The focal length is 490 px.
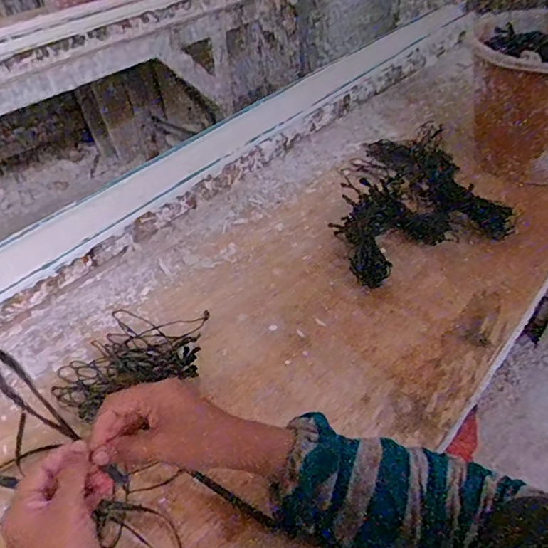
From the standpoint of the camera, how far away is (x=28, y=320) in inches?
24.24

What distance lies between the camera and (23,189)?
2.391 metres

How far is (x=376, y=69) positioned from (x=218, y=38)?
0.973 metres

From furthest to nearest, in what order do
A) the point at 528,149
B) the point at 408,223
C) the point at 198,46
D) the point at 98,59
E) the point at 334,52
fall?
the point at 334,52 → the point at 198,46 → the point at 98,59 → the point at 528,149 → the point at 408,223

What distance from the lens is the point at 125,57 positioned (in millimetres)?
1528

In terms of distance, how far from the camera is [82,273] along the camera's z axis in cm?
66.4

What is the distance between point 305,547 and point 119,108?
2.341 metres

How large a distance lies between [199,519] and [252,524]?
4.8 centimetres

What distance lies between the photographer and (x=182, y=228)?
29.19 inches

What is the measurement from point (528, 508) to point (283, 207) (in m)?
0.527

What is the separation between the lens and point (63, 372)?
0.557 metres

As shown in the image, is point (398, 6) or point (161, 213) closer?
point (161, 213)

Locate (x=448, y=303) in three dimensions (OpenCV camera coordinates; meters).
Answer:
(0.217, 0.037, 0.613)

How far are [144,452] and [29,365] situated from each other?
0.853 ft

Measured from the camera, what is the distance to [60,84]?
55.77 inches

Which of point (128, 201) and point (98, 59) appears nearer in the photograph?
point (128, 201)

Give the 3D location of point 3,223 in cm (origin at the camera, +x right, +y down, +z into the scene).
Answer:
(-125.4, -23.6, 228.1)

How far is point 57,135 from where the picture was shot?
2439 mm

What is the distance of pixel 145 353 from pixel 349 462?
0.268 m

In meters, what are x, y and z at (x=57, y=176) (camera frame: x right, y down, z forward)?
(-1.082, -0.485, 2.461)

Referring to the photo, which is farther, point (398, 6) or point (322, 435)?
point (398, 6)

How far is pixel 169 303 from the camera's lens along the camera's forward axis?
0.633 meters

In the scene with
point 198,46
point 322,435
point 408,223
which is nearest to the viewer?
point 322,435
